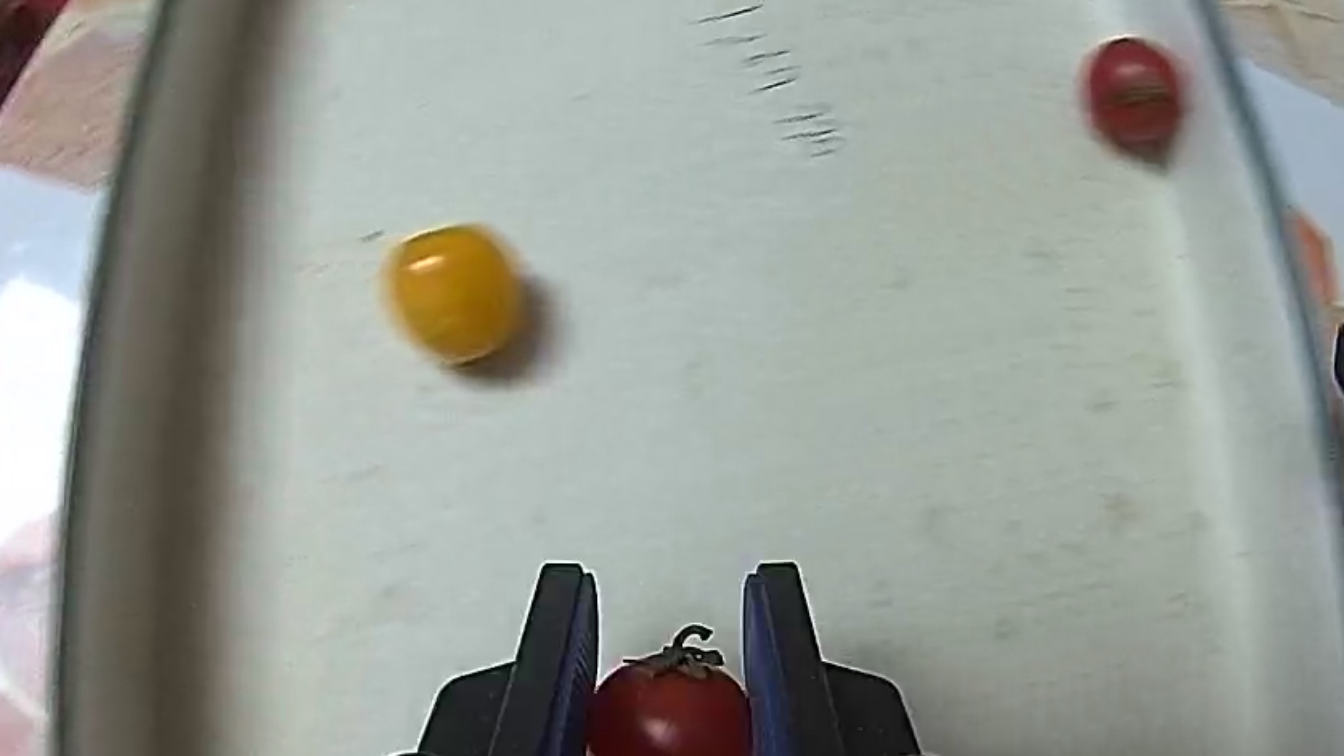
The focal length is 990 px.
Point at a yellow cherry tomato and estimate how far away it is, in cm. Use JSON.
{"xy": [452, 281], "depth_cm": 15.3}
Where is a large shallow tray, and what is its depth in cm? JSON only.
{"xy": [745, 36], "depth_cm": 20.0}
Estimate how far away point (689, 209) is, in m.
0.183
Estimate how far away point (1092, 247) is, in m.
0.192
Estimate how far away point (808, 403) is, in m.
0.173
